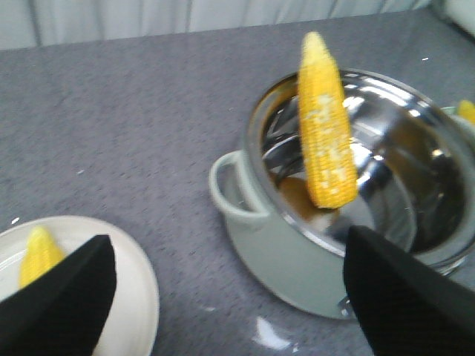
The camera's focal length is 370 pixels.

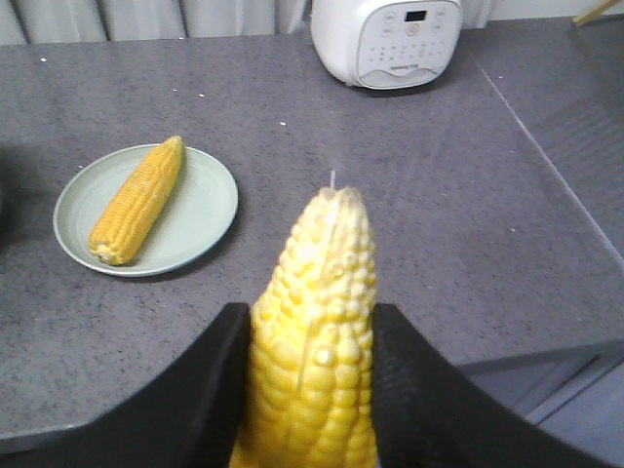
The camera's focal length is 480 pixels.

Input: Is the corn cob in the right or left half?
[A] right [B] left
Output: B
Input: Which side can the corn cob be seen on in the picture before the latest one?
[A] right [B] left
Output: A
